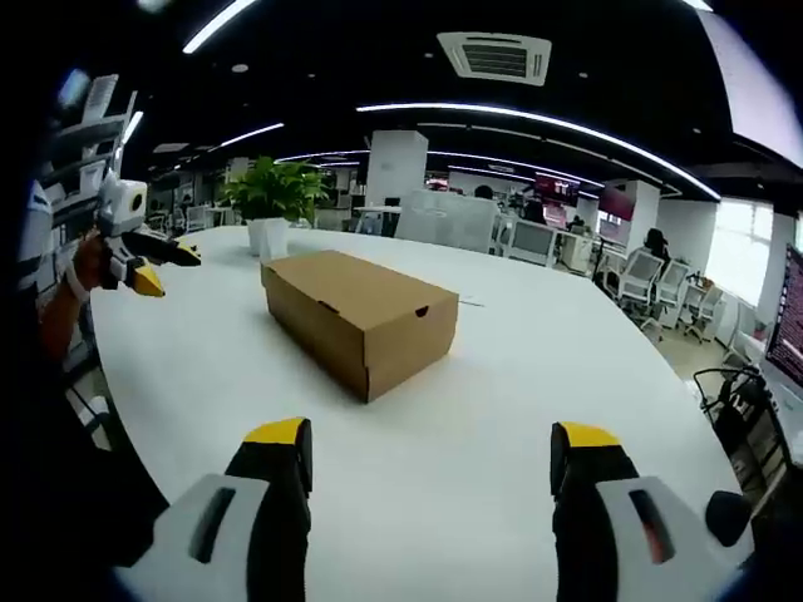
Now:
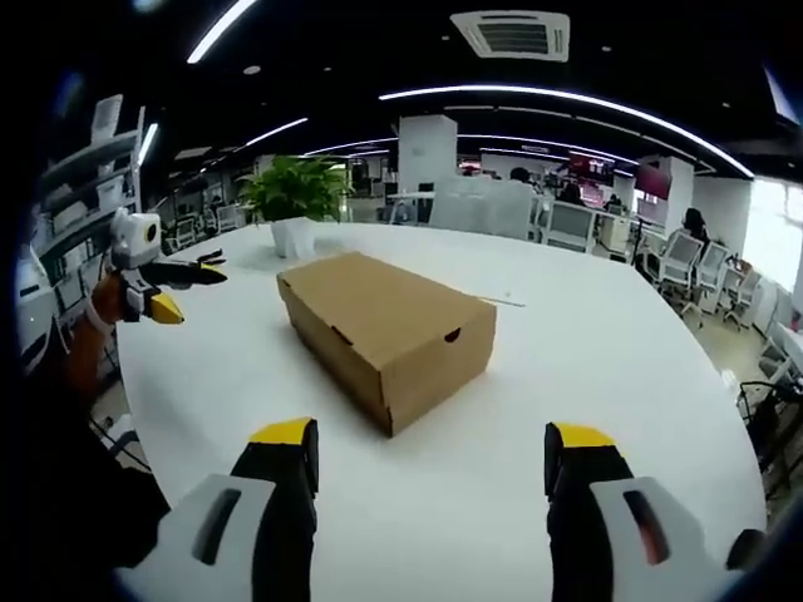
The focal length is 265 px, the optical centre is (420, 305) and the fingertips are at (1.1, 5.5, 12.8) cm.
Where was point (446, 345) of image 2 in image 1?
[417, 320]
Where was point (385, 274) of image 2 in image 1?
[362, 267]
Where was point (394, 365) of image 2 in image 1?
[375, 330]
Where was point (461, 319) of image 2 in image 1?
[430, 301]
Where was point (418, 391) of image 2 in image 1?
[392, 363]
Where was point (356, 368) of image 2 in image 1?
[340, 335]
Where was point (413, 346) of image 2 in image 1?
[391, 317]
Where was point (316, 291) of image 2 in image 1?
[301, 276]
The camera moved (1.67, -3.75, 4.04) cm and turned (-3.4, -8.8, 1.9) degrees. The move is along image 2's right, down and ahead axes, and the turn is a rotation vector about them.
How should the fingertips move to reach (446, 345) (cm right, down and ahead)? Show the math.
Same point in image 1: (417, 320)
Lens distortion: small
Corrected for the turn = (417, 320) rotated by (3.4, 8.8, -1.9) degrees = (458, 304)
Shift in y = 304 − 345 = -41 px
Pixels from centre = 304 − 305 = -1 px
Depth = (focal length × move down − pixels from centre × move ahead) / shift = (265 × (-3.75) − (-1) × 4.04) / (-41) = (-993.75 − (-4.04)) / (-41) = -989.71 / (-41) = 24.1 cm
Right of the camera = (x − centre x) × depth / focal length = (446 − 420) × 24.1 / 265 = 2.4 cm
Down from the camera = (y − centre y) × depth / focal length = (345 − 305) × 24.1 / 265 = 3.6 cm
From the fingertips = (right, down, depth) − fingertips = (2.4, 3.6, 24.1) − (1.1, 5.5, 12.8) = (1.3, -1.9, 11.3) cm
Would the fingertips close on that exact spot? no
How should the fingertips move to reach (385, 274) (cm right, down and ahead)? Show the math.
Same point in image 1: (362, 267)
Lens distortion: small
Corrected for the turn = (362, 267) rotated by (3.4, 8.8, -1.9) degrees = (402, 253)
Shift in y = 253 − 274 = -21 px
Pixels from centre = 253 − 305 = -52 px
Depth = (focal length × move down − pixels from centre × move ahead) / shift = (265 × (-3.75) − (-52) × 4.04) / (-21) = (-993.75 − (-210.08)) / (-21) = -783.67 / (-21) = 37.3 cm
Right of the camera = (x − centre x) × depth / focal length = (385 − 420) × 37.3 / 265 = -4.9 cm
Down from the camera = (y − centre y) × depth / focal length = (274 − 305) × 37.3 / 265 = -4.4 cm
From the fingertips = (right, down, depth) − fingertips = (-4.9, -4.4, 37.3) − (1.1, 5.5, 12.8) = (-6.0, -9.9, 24.5) cm
Would the fingertips close on that exact spot? no
